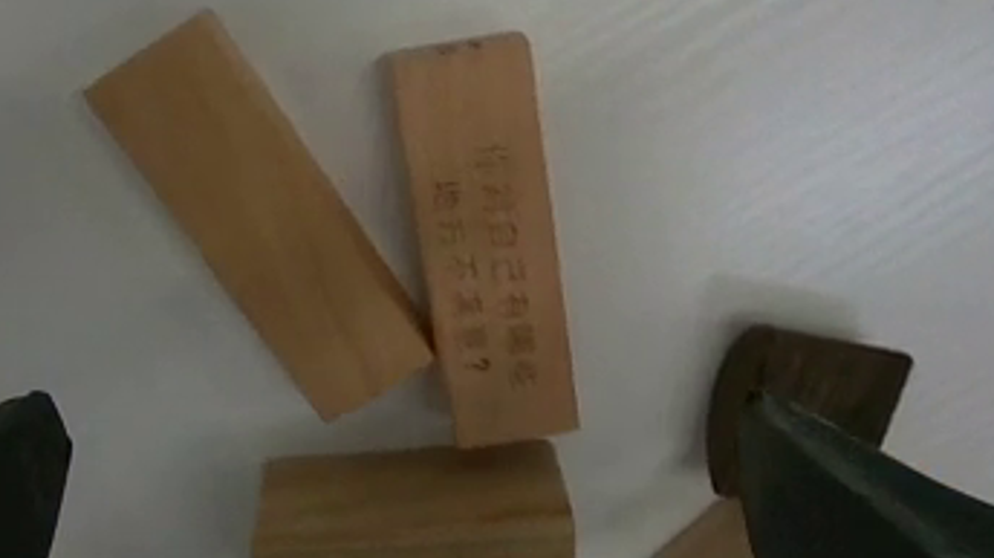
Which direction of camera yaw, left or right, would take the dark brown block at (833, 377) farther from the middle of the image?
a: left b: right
a: left
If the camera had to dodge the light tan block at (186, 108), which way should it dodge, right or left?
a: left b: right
b: right
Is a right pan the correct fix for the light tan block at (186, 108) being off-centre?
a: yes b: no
b: no
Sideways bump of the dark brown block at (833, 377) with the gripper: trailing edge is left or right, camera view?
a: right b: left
b: left
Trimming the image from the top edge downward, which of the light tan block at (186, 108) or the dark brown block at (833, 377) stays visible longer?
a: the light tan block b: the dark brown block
b: the dark brown block
